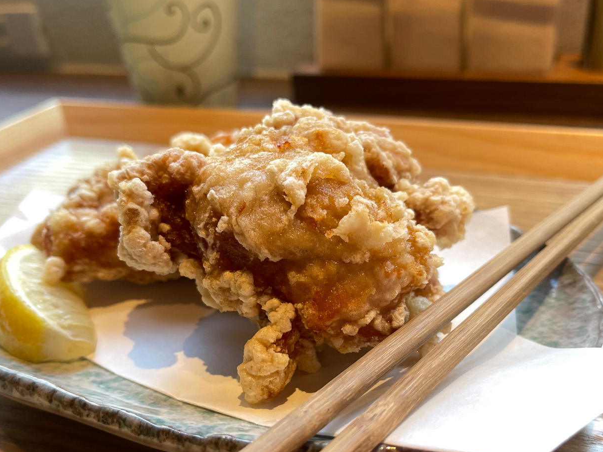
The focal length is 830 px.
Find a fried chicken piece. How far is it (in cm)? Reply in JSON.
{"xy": [294, 233], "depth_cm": 20.8}
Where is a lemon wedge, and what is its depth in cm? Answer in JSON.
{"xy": [37, 311], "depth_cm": 23.6}
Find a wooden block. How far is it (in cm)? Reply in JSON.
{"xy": [500, 91], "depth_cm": 44.4}
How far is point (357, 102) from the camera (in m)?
0.473
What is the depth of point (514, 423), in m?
0.181
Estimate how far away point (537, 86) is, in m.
0.433
